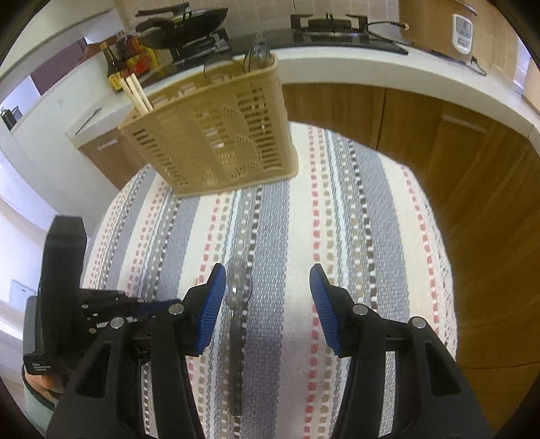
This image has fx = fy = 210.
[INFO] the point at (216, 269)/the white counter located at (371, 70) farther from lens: the white counter located at (371, 70)
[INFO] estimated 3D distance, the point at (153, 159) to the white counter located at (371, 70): 35.4 centimeters
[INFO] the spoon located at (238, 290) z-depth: 20.7 centimeters
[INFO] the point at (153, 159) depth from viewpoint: 22.7 centimeters
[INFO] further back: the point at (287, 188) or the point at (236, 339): the point at (287, 188)
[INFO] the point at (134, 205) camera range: 32.2 centimeters
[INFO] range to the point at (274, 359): 16.4 centimeters
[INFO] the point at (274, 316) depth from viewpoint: 18.6 centimeters
